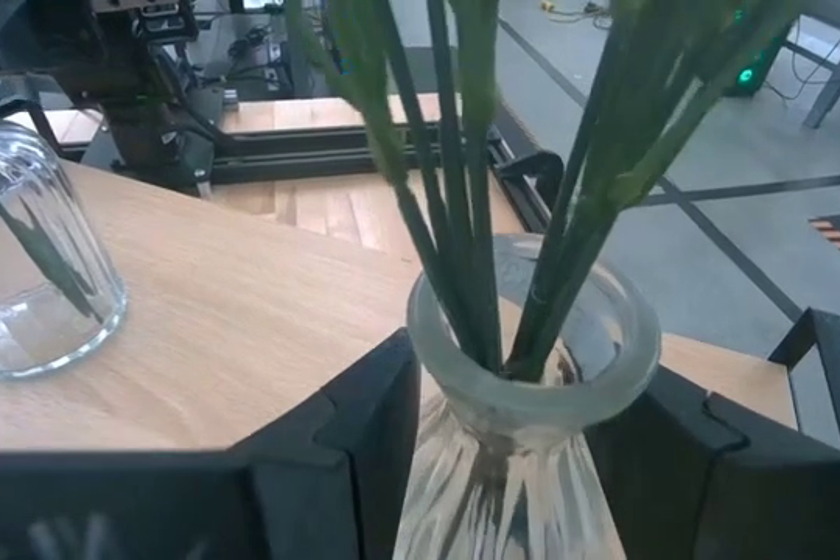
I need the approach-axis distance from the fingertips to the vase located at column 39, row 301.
7.2 cm.
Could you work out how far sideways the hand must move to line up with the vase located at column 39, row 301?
Left: 16.0 cm.
